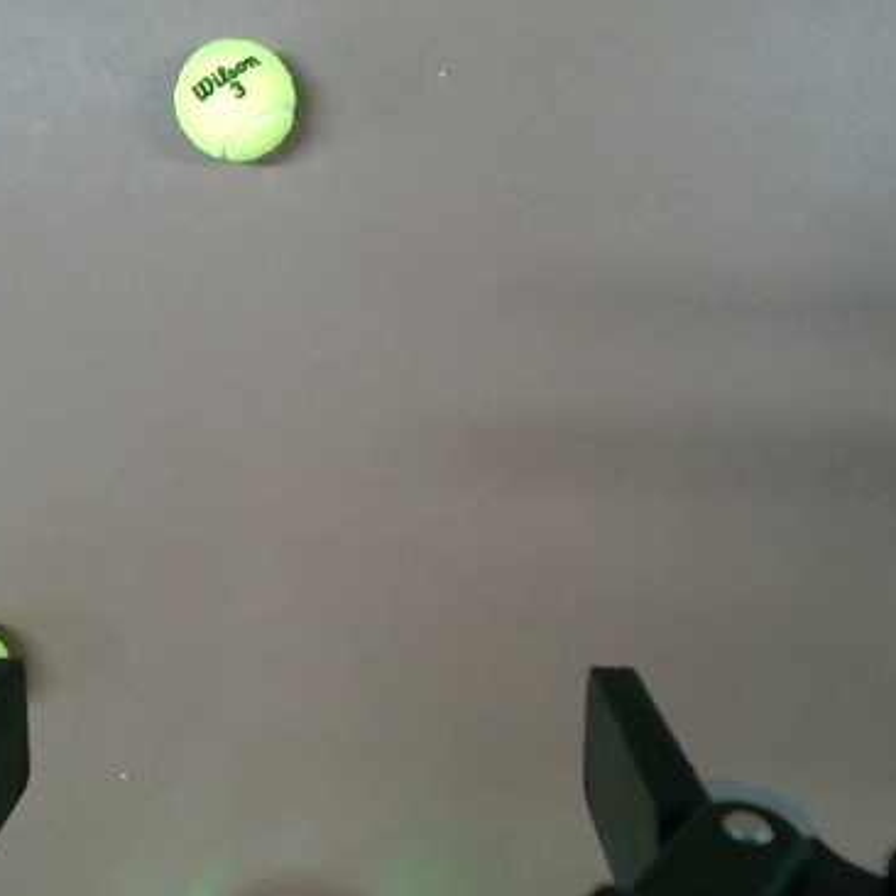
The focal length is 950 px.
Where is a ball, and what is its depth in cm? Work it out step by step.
Location: (238, 86)
Opposite edges: (235, 40), (235, 160)
Size in pixels = 160 − 40 = 120 px
Actual size ≈ 6.5 cm
Distance = focal length × actual size ÷ size in pixels = 950 × 6.5 ÷ 120 = 51.5 cm
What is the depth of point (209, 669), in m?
0.654
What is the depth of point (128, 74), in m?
0.576
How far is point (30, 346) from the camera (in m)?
0.610
